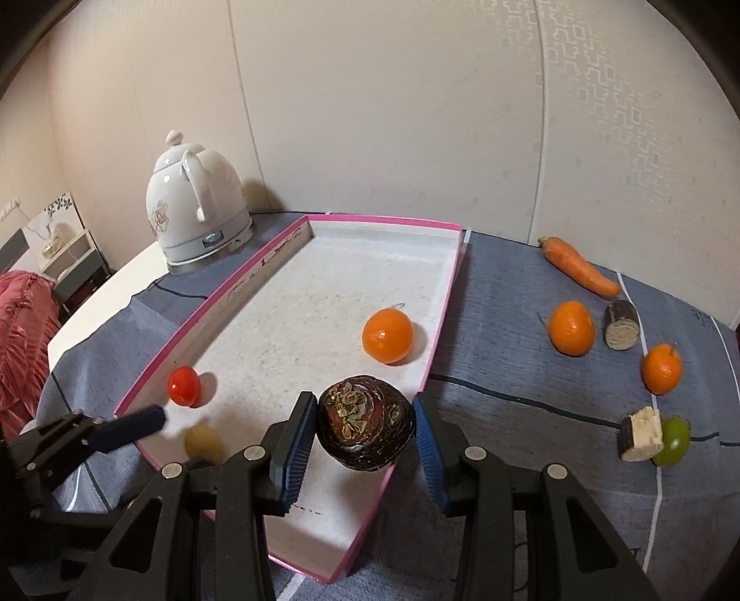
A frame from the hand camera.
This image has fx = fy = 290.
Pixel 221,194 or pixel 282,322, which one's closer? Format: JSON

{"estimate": "pixel 282,322"}

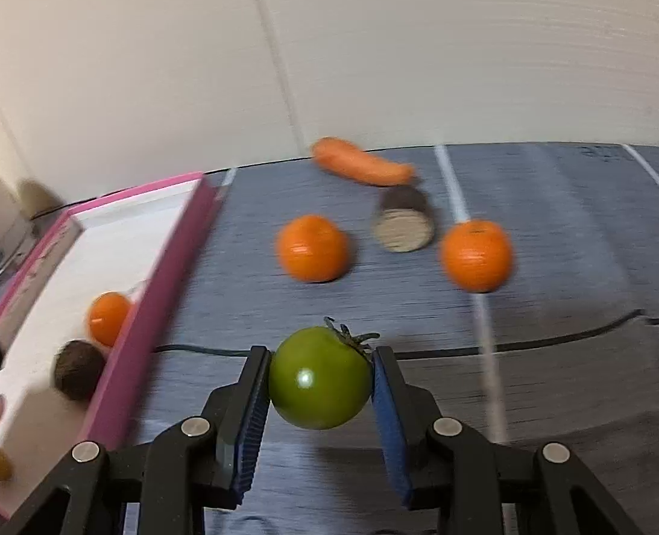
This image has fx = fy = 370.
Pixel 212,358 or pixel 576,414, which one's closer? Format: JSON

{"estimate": "pixel 576,414"}

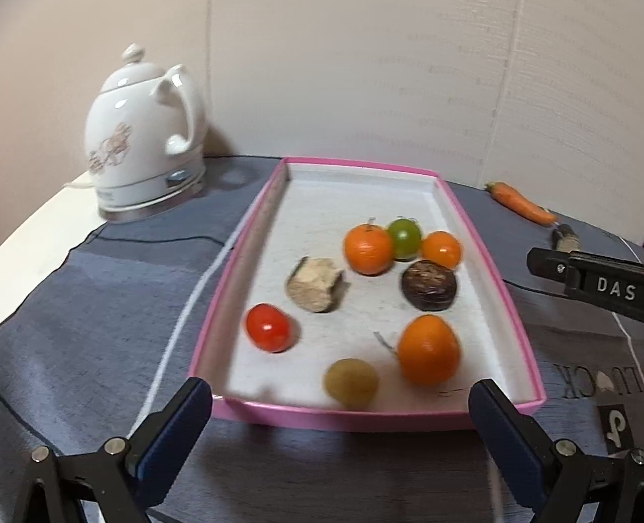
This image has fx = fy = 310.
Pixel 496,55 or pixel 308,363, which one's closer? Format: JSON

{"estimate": "pixel 308,363"}

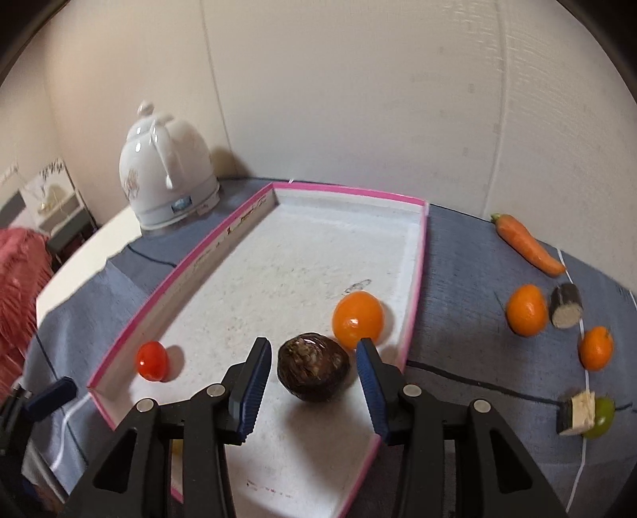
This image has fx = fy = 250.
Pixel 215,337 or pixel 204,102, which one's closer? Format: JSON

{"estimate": "pixel 215,337"}

